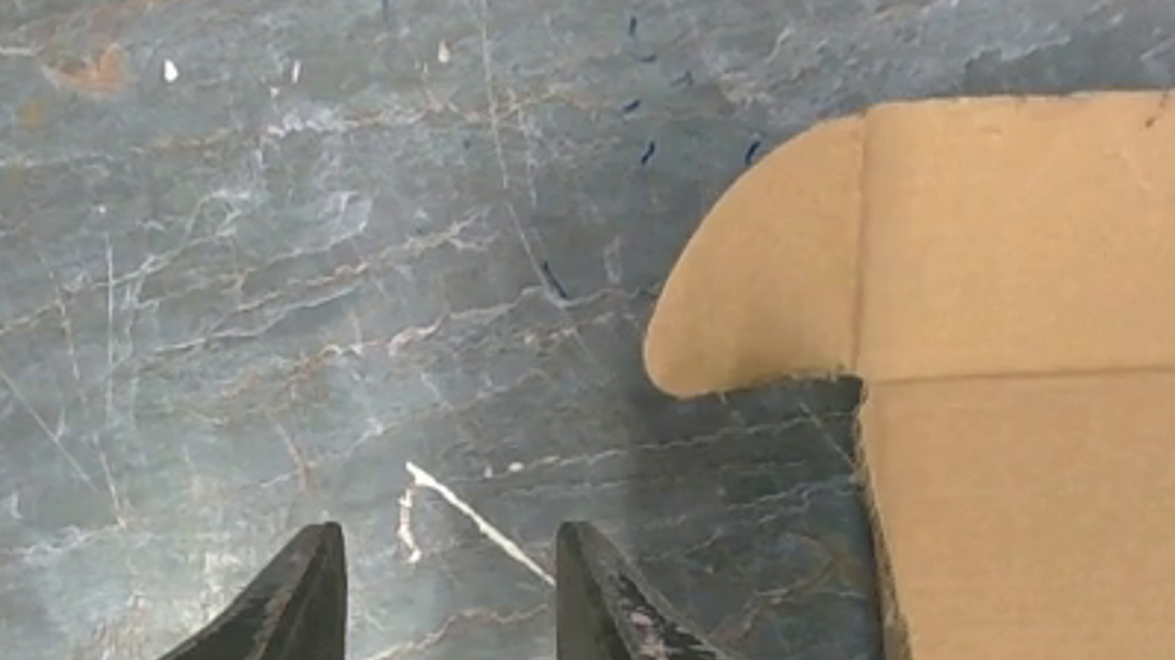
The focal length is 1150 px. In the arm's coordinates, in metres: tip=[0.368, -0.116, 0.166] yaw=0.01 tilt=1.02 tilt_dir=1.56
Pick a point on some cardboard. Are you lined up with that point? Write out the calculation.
Cardboard: at (1099, 302)
Spot straight below the gripper: (420, 557)
Offset right in the image ≈ 0.127 m
Offset up in the image ≈ 0.047 m
Image right, in the arm's axes = (cos(yaw), sin(yaw)) = (cos(0.01), sin(0.01)) = (1.000, 0.010)
Image up, in the arm's axes = (-sin(yaw), cos(yaw)) = (-0.010, 1.000)
Move = offset right · image right + offset up · image up = 0.127 · (1.000, 0.010) + 0.047 · (-0.010, 1.000) = (0.127, 0.048) m
New position = tip + move = (0.368, -0.116) + (0.127, 0.048) = (0.495, -0.068) m
Length of the move = √(0.127² + 0.048²) = 0.136 m
Lined up (within 0.02 m)? 0.136 ≥ 0.02, so no
